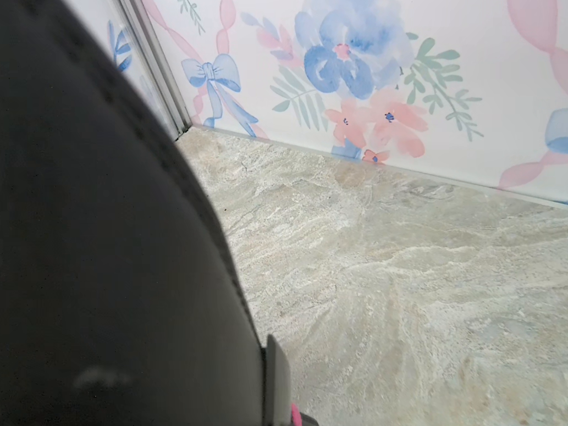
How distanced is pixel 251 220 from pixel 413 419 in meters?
0.288

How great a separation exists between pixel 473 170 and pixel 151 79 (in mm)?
580

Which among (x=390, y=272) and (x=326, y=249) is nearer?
(x=390, y=272)

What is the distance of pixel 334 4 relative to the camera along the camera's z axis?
1.494 ft

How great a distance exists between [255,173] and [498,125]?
12.41 inches

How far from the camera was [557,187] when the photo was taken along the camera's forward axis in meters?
0.432

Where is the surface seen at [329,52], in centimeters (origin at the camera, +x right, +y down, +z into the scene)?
(5.7, -19.5, 50.0)

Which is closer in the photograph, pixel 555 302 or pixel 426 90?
pixel 555 302

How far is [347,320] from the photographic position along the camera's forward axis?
0.368 m

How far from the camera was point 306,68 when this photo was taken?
1.759 ft

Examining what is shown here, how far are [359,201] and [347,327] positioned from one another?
0.545 feet

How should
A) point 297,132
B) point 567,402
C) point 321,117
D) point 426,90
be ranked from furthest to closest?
point 297,132, point 321,117, point 426,90, point 567,402

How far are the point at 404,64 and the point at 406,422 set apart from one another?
0.361 meters

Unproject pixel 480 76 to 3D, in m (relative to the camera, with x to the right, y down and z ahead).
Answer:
(0.209, -0.135, 0.414)

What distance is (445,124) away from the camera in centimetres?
47.1

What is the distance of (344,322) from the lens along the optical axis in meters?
0.367

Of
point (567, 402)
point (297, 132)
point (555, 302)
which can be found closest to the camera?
point (567, 402)

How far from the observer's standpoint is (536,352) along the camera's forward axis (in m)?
0.314

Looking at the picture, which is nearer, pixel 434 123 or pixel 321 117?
pixel 434 123

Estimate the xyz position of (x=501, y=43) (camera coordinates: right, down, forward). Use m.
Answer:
(0.214, -0.155, 0.384)

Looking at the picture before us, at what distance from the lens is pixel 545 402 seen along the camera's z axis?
11.35 inches

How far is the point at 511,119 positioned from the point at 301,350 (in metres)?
0.329

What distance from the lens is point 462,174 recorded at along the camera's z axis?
46.6cm
